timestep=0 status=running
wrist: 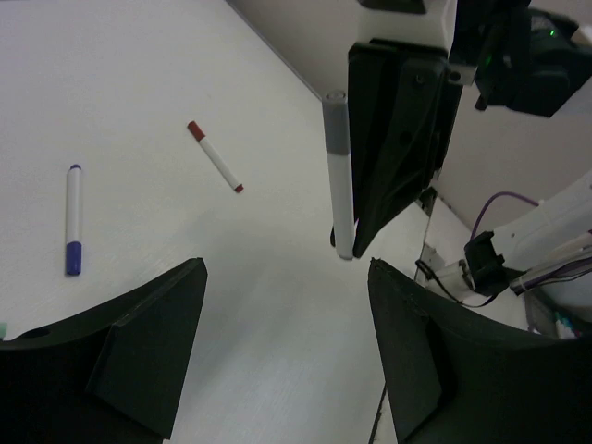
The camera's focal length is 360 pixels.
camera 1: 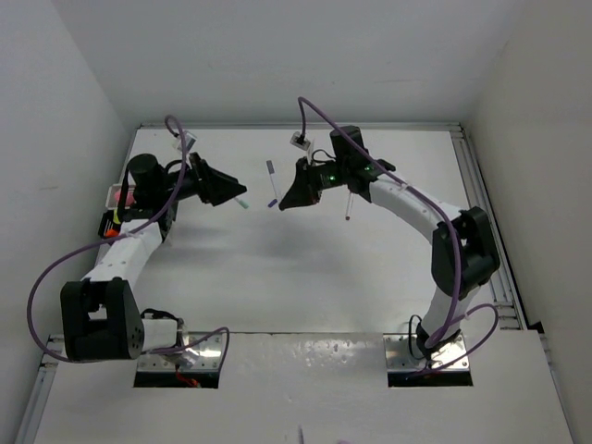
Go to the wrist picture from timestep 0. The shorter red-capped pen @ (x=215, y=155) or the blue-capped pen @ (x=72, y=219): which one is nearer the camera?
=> the blue-capped pen
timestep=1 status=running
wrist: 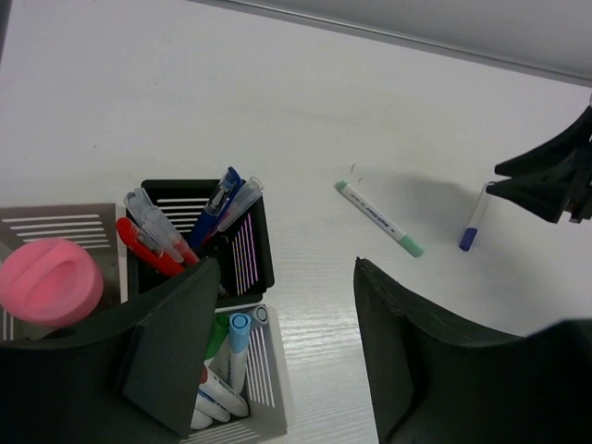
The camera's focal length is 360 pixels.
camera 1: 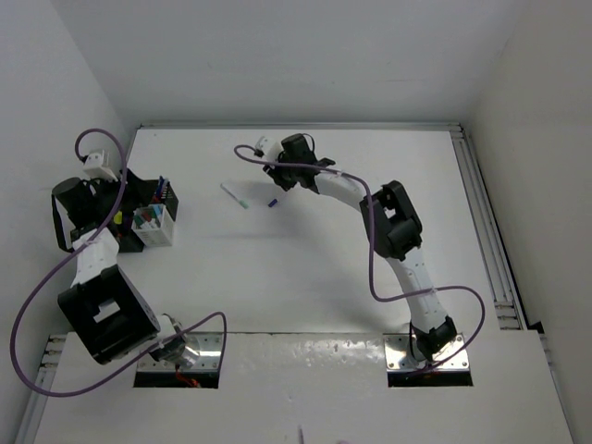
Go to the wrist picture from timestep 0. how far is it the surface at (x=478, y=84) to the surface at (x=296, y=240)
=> 31.9 centimetres
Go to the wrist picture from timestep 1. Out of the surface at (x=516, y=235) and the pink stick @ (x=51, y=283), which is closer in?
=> the pink stick @ (x=51, y=283)
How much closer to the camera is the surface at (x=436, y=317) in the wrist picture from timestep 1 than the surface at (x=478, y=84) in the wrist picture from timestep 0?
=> 21.4 centimetres
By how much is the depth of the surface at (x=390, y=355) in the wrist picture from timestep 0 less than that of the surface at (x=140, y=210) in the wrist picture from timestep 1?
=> 8.8 centimetres
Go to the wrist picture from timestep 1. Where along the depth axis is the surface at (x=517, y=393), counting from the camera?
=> 4.5 centimetres
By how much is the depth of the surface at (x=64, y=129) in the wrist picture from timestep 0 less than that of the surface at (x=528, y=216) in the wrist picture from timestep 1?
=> 9.9 centimetres
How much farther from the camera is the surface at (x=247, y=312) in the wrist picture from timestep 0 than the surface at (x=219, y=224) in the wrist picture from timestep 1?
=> 18.1 centimetres
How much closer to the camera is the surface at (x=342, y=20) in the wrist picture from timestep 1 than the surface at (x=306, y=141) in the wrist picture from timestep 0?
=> 14.2 centimetres
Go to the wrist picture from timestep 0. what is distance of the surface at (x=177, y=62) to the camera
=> 57.6 centimetres
